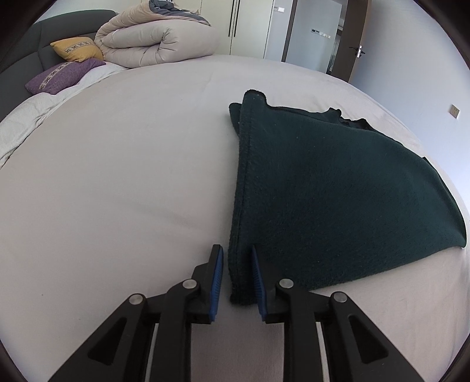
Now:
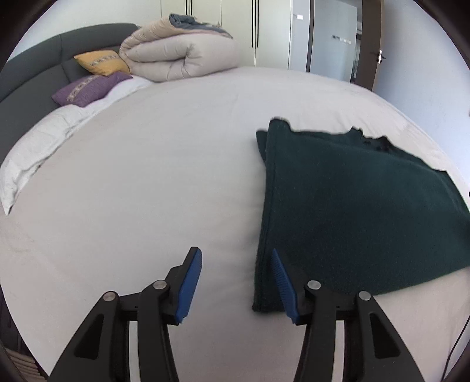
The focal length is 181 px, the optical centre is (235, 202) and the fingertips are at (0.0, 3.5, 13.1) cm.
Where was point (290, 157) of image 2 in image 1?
[267, 129]
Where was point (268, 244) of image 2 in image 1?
[243, 228]
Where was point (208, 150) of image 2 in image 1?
[177, 125]
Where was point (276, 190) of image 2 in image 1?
[251, 165]
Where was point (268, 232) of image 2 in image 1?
[242, 214]
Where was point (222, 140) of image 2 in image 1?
[193, 116]
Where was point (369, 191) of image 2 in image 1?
[352, 166]
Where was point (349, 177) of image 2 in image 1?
[331, 151]
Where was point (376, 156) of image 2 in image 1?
[356, 133]
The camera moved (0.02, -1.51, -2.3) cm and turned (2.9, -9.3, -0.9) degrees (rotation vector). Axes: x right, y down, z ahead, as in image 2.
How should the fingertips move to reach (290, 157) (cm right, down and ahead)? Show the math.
In image 1: (267, 129)
Lens distortion: small
Without the rotation = (267, 129) rotated by (-2.9, 9.3, 0.9) degrees = (299, 137)
Disparity in y = 137 − 157 = -20 px
Pixels from centre = 137 − 202 = -65 px
Depth = (focal length × move down − pixels from centre × move ahead) / disparity = (181 × (-1.51) − (-65) × (-2.3)) / (-20) = (-273.31 − 149.5) / (-20) = -422.81 / (-20) = 21.1 cm
Right of the camera ≈ 6.9 cm
Down from the camera ≈ -5.6 cm
Offset = (right, down, depth) − fingertips = (6.9, -5.6, 21.1) − (0.0, 3.5, 13.1) = (6.9, -9.1, 8.0) cm
Between the fingers? no
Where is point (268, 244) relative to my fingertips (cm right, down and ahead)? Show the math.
In image 1: (243, 228)
Lens distortion: small
Without the rotation = (243, 228) rotated by (-2.9, 9.3, 0.9) degrees = (273, 238)
Disparity in y = 238 − 244 = -6 px, too small to triangulate
Depth by eye ≈ 13.9 cm
Right of the camera = (x − centre x) × depth / focal length = (268 − 235) × 13.9 / 181 = 2.5 cm
Down from the camera = (y − centre y) × depth / focal length = (244 − 202) × 13.9 / 181 = 3.2 cm
Offset = (right, down, depth) − fingertips = (2.5, 3.2, 13.9) − (0.0, 3.5, 13.1) = (2.5, -0.3, 0.8) cm
Between the fingers? maybe
